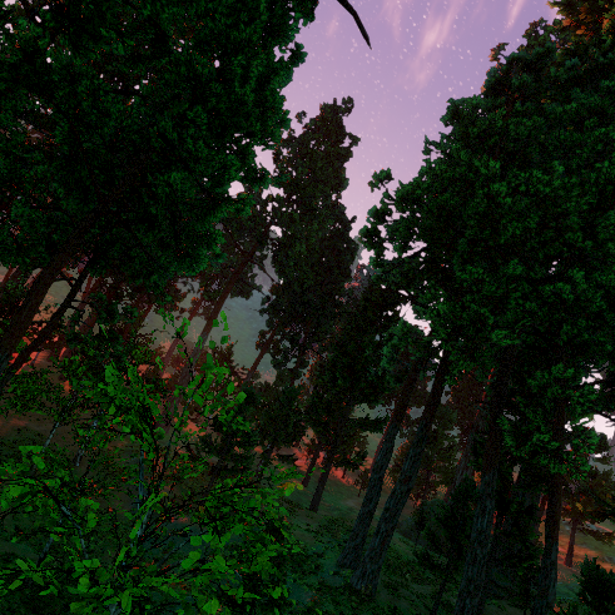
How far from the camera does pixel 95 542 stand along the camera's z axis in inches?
848

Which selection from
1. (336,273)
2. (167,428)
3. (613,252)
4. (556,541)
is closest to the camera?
(556,541)

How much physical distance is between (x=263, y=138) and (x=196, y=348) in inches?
1215

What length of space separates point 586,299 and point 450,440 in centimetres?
3859

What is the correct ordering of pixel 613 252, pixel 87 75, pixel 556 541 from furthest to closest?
pixel 613 252 > pixel 556 541 > pixel 87 75

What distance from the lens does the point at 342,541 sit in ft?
80.9

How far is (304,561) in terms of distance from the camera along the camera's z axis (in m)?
21.7

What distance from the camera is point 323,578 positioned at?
1911 centimetres

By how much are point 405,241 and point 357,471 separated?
173 ft

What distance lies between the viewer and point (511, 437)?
50.4ft

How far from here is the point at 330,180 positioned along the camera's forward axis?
4597 cm

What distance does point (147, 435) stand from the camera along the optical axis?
6.43 metres

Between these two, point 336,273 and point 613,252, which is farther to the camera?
point 336,273

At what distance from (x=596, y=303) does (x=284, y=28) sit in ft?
53.2

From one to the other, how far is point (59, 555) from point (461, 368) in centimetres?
2170

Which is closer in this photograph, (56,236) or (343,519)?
(56,236)

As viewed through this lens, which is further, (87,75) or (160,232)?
(160,232)

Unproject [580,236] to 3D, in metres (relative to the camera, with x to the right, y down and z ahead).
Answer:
(12.06, -3.20, 18.08)

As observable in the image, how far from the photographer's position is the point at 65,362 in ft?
79.6

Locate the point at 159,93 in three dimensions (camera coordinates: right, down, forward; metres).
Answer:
(-8.00, -11.56, 21.05)

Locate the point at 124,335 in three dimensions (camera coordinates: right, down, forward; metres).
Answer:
(-20.54, 3.00, 44.27)

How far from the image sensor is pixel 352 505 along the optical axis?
4483 cm

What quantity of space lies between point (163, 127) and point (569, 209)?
52.8 ft
